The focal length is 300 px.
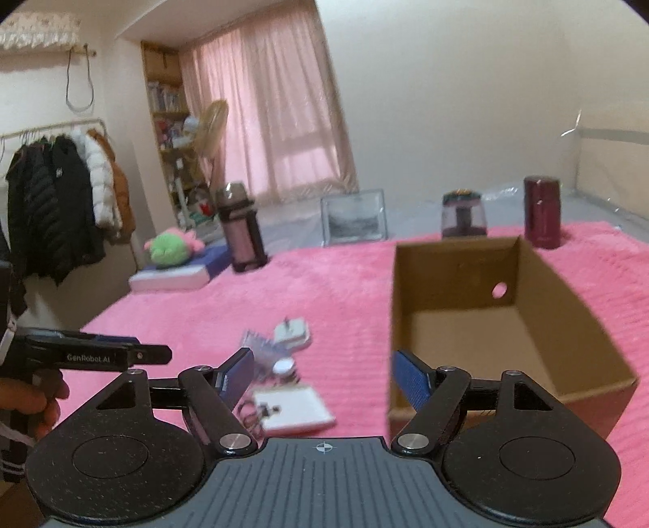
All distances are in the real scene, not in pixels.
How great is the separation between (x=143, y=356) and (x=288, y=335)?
0.309 m

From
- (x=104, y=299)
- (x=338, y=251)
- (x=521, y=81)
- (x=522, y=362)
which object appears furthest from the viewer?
(x=104, y=299)

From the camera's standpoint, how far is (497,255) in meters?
0.430

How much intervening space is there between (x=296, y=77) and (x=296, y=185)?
2.869 feet

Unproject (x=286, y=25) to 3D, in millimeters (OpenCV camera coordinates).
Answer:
(-294, -2016, 1769)

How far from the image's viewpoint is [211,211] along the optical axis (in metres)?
2.438

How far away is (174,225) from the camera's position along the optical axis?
2.112 meters

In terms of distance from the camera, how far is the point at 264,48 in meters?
1.886

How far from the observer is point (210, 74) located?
2.059m

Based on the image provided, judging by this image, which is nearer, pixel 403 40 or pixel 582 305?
pixel 582 305

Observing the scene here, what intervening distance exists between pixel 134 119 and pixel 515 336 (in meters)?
2.421

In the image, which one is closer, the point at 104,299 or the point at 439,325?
the point at 439,325

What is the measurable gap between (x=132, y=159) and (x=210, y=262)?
144.1cm

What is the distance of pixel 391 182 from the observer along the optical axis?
4.726 feet

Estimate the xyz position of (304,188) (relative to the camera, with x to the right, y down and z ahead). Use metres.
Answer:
(-0.151, -0.722, 2.312)

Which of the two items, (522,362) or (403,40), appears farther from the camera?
(403,40)

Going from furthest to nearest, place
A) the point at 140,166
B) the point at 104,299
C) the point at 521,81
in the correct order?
the point at 140,166 > the point at 104,299 > the point at 521,81

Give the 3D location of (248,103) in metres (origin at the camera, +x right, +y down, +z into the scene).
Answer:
(-0.602, -1.430, 2.113)

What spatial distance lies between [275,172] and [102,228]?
57.43 inches

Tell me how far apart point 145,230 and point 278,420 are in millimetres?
2043

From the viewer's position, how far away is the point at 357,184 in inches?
58.66

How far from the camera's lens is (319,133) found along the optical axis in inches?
83.28

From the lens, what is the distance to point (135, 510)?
32 mm
